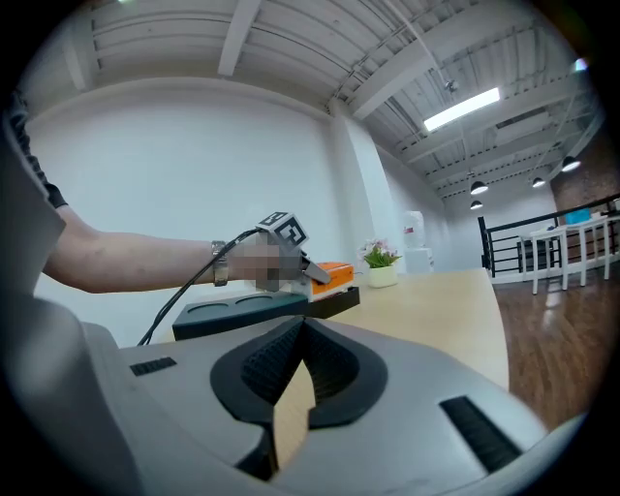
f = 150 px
- please estimate depth for the container located at [261, 308]
Tell me briefly.
- In this image, the depth of the container located at [261, 308] is roughly 223mm.
- What's the distance to pixel [262, 265] from the camera position? Tell me briefly.
- The z-distance from the camera to pixel [262, 265] is 260mm.
